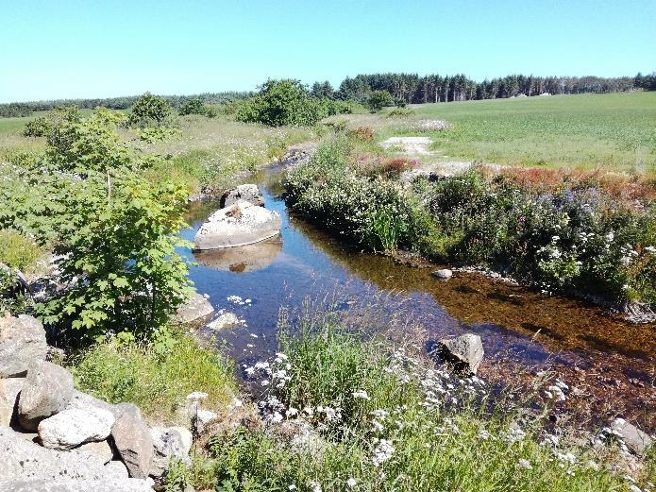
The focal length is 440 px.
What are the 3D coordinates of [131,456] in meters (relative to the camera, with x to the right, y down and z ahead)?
(-2.28, 2.44, 5.12)

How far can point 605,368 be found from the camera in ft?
31.6

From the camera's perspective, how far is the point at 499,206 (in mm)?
15961

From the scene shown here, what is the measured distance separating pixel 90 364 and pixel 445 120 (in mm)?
63671

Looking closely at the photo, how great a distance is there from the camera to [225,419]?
6.79 metres

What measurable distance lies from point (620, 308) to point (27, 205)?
14.3 m

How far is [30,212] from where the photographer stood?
7340mm

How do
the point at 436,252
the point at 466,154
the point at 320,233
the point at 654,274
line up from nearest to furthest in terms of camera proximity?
the point at 654,274 < the point at 436,252 < the point at 320,233 < the point at 466,154

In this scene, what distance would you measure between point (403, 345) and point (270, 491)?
4.28 meters

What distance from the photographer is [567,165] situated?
21.2 metres

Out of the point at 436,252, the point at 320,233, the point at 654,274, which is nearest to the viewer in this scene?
the point at 654,274

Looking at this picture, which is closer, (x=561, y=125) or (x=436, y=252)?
(x=436, y=252)

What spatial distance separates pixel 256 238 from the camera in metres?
18.7

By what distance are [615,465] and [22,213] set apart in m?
9.65

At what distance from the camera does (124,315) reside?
7.98 meters

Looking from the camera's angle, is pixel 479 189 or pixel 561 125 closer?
pixel 479 189

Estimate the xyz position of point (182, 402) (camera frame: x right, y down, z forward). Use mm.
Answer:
(-2195, 2367, 6664)

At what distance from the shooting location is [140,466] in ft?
16.8

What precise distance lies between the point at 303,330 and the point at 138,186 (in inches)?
149

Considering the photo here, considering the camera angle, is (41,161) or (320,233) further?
(320,233)

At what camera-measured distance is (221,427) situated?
259 inches

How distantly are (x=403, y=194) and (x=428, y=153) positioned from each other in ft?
42.4

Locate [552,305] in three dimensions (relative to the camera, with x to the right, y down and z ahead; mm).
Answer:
(6583, 1743, 12930)
